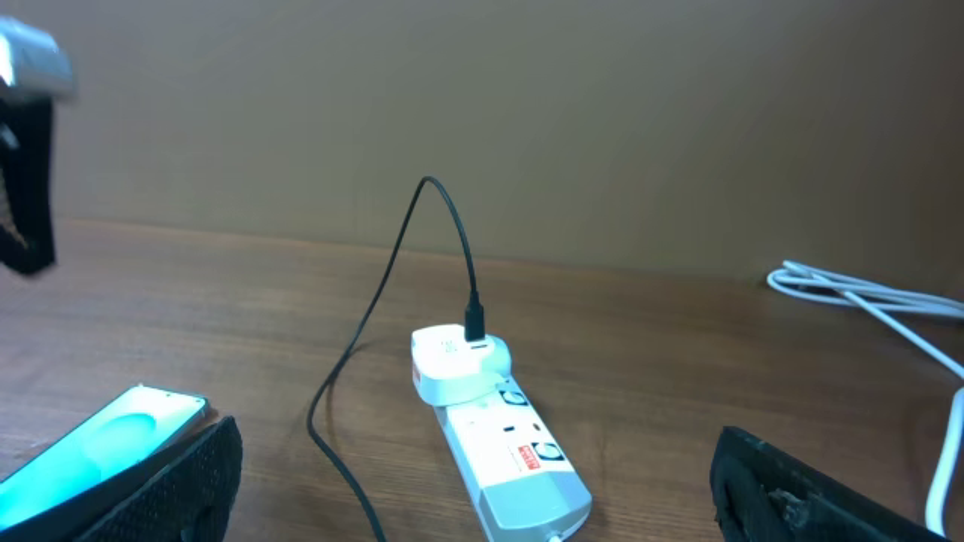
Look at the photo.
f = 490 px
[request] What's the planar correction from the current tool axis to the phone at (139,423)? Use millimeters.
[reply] left by 235 mm, down by 165 mm
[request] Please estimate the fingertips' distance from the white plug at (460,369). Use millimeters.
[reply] 248 mm
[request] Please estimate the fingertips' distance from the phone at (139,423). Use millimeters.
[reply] 342 mm
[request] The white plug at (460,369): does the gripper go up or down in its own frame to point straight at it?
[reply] down
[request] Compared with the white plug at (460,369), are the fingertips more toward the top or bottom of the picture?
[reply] bottom
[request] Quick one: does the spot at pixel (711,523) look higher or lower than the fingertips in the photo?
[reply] lower
